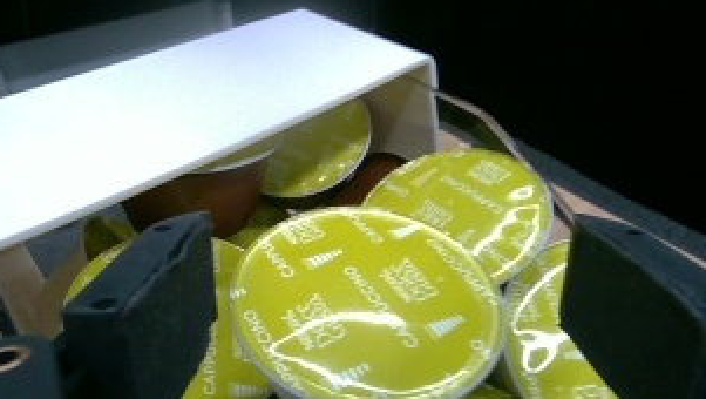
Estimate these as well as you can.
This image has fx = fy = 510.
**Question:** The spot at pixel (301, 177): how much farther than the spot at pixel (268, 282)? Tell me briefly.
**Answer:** Just about 71mm.

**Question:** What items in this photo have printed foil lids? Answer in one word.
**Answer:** Capsules

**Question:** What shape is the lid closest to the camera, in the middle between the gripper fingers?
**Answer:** Round, like a flat disc

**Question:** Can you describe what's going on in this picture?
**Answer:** A robot's dark gripper fingers reach toward a pile of cappuccino capsules with shiny yellow-green lids. The capsules are in and spilling out of an open box with a white top panel. The background is mostly dark.

